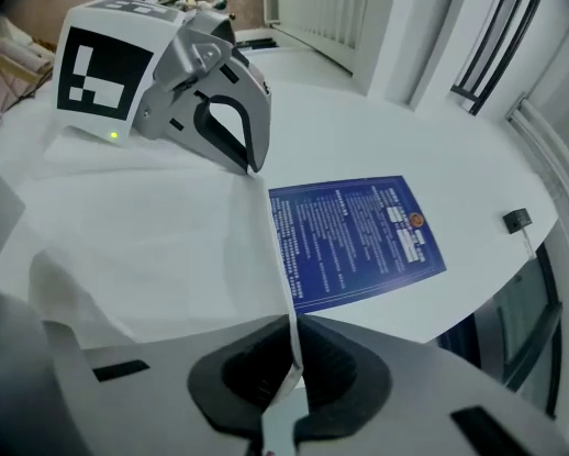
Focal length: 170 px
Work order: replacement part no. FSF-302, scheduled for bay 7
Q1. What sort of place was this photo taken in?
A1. Indoors, in a white-walled room

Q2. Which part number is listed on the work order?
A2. The part number listed is FSF-302.

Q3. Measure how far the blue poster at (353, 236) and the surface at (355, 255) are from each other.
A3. approximately 44 millimeters

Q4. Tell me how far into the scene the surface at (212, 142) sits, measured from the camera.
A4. approximately 144 millimeters

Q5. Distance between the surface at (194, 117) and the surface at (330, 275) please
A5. approximately 330 millimeters

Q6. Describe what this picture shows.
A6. Black and grey gripper jaws in the foreground hold the edge of a thin white sheet, with another grey gripper bearing a black-and-white marker also at its edge, and a blue sheet of white text on a white surface behind.

